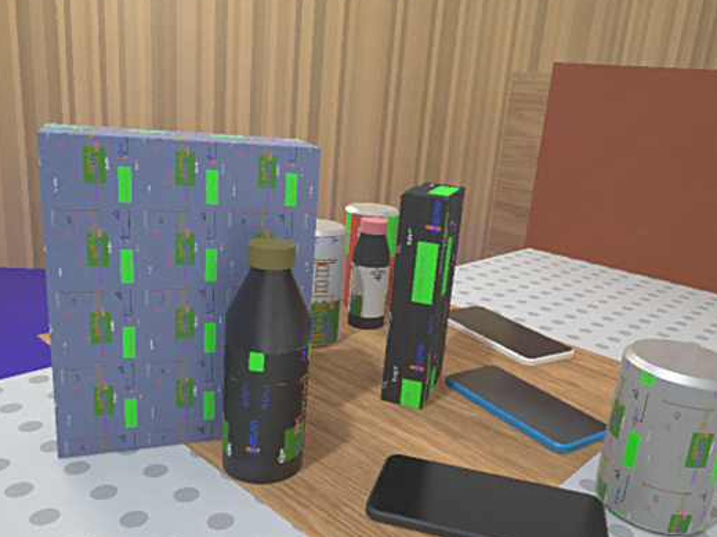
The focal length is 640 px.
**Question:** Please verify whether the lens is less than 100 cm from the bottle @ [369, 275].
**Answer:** yes

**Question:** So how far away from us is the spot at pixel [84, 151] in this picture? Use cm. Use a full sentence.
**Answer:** The distance between the lens and the spot at pixel [84, 151] is 38.8 cm.

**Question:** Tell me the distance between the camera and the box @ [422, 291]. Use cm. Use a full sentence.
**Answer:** Along the camera's viewing axis, the box @ [422, 291] is 51.6 cm out.

